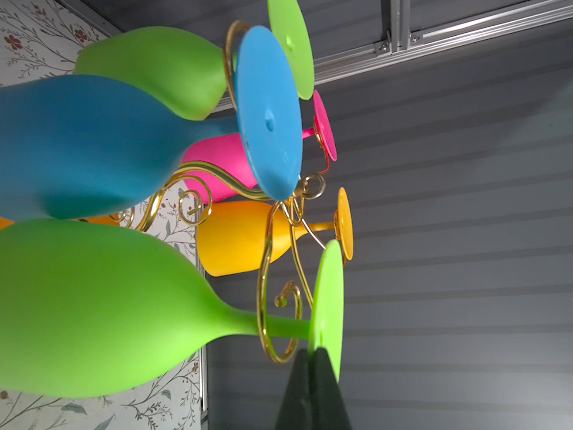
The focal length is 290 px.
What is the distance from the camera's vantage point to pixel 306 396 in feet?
0.25

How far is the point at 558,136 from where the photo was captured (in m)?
0.46

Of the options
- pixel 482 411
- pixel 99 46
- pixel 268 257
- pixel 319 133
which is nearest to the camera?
pixel 268 257

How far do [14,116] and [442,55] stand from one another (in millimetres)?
642

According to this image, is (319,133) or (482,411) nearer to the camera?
(319,133)

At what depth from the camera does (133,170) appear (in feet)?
0.49

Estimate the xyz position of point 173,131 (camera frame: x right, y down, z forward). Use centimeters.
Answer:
(-5.7, -4.0, 15.2)

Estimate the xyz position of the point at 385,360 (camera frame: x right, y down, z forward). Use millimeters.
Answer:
(184, 247, 538)

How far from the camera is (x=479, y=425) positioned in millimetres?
477

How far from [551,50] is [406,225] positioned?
15.39 inches

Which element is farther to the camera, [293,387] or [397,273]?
[397,273]

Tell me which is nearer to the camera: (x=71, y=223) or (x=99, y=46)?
(x=71, y=223)

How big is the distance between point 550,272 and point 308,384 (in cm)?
57.2

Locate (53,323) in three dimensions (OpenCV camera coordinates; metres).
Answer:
(-0.093, 0.040, 0.129)

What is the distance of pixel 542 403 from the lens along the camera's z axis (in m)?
0.45

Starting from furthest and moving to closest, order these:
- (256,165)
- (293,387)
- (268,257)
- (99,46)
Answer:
1. (99,46)
2. (268,257)
3. (256,165)
4. (293,387)

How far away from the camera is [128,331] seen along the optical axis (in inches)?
5.15

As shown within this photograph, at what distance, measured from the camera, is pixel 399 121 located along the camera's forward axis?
1.846 ft

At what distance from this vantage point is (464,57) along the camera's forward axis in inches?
20.72

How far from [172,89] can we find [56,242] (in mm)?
125

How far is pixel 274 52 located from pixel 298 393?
0.438ft

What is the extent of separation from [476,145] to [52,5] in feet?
2.23

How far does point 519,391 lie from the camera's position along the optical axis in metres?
0.46
